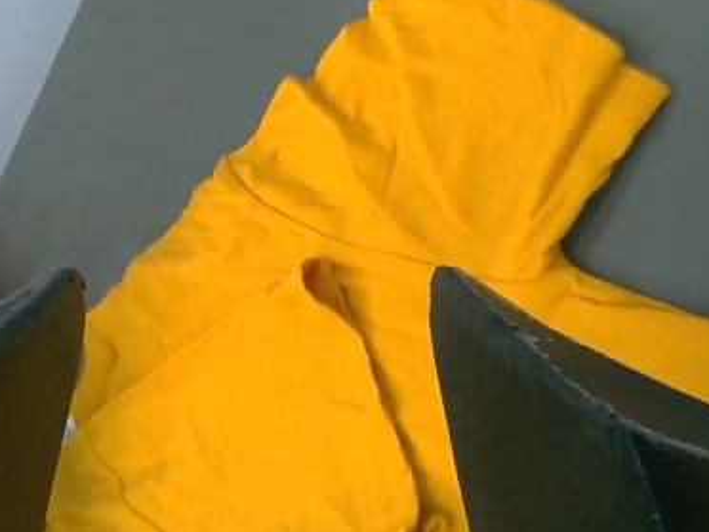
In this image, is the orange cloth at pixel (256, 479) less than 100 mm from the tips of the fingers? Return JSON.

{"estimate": false}

